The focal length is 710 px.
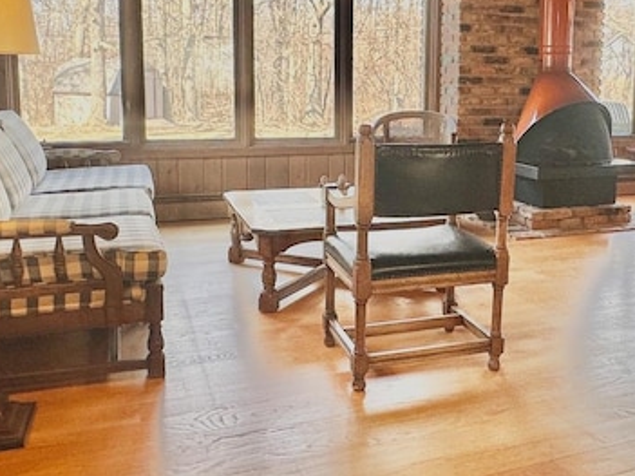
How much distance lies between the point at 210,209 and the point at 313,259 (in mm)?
1739

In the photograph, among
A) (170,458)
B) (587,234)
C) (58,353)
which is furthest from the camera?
(587,234)

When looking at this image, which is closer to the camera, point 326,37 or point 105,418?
point 105,418

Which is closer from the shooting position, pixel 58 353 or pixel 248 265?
pixel 58 353

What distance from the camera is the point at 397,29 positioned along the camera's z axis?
5.58 metres

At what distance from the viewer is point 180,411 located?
2.50 m

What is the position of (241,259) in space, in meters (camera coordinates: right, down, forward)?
(-0.42, 0.12, 4.20)

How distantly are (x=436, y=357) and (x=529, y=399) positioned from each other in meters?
0.44

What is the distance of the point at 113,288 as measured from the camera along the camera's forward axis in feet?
8.97

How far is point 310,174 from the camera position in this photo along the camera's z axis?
5631mm

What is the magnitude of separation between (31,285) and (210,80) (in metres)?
2.99

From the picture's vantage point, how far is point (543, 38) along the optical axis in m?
5.00

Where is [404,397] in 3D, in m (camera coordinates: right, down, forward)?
(0.31, 0.55, 2.56)

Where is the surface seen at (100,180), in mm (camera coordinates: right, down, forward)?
(-1212, -339, 4221)

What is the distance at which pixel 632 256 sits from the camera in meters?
4.29

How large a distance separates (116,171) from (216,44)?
4.48ft

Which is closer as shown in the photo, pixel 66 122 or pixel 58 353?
pixel 58 353

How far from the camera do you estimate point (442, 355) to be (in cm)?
274

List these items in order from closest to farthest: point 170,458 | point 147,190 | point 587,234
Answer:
point 170,458 → point 147,190 → point 587,234

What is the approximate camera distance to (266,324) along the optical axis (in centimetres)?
327

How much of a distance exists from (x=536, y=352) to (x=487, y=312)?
46 centimetres

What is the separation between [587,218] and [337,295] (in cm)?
234

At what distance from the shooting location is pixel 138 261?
108 inches
